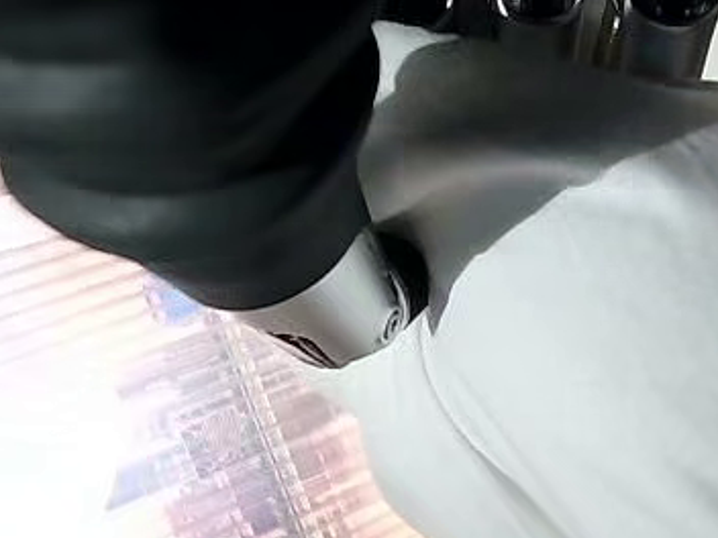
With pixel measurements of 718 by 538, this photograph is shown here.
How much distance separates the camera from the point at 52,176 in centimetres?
7.0

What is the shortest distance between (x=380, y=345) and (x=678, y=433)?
0.152ft

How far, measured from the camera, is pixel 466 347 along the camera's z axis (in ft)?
0.32

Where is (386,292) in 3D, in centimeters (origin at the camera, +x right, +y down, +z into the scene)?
(0.4, 0.3, 9.3)

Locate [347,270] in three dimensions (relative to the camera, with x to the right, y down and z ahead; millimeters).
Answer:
(-1, 0, 82)

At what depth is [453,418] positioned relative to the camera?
0.11 meters

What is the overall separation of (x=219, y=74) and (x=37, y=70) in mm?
14

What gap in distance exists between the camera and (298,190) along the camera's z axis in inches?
2.94

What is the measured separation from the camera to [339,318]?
87 mm

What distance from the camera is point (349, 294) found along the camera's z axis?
0.278 feet

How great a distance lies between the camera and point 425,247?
0.10 metres

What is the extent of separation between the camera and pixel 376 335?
96 millimetres

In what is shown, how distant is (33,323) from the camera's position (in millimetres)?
1313

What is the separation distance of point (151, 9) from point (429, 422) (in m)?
0.08

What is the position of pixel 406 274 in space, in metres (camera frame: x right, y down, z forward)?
(0.008, 0.001, 0.101)

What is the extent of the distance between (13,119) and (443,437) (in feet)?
0.27

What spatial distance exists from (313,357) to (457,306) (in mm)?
24
